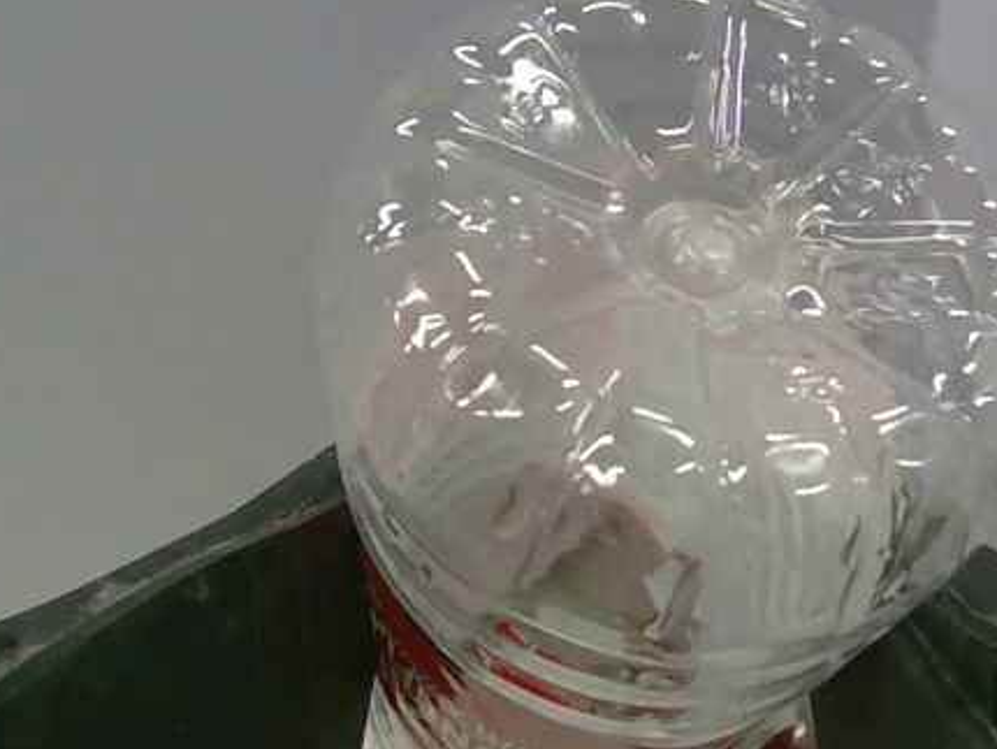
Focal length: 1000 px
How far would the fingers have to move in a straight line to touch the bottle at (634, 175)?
Roughly 0.059 meters.
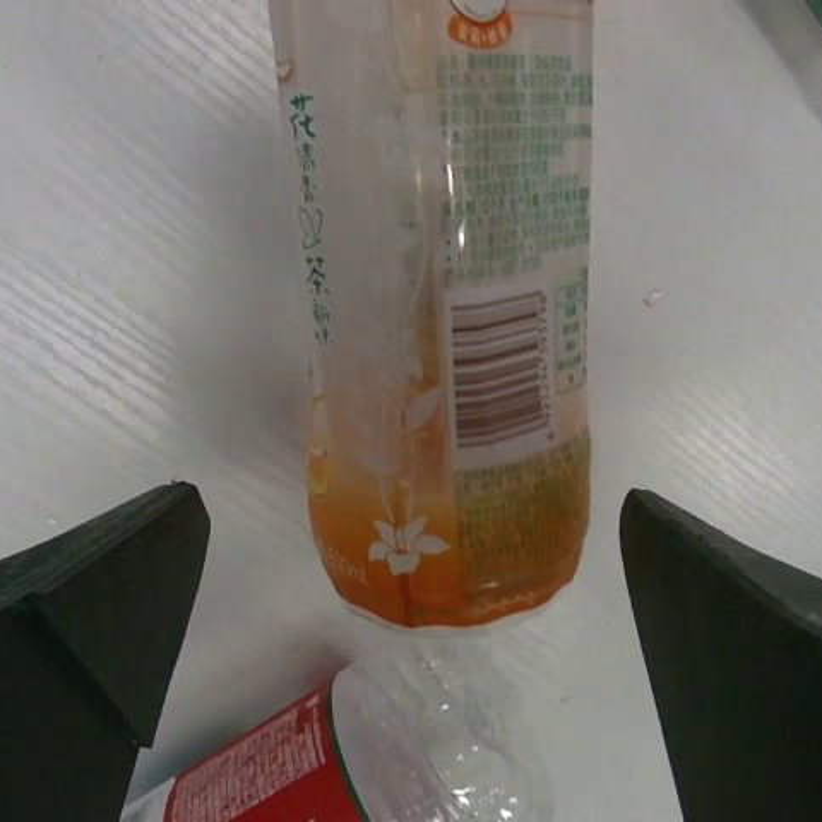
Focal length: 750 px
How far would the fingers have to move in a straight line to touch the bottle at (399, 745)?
Roughly 0.070 meters.
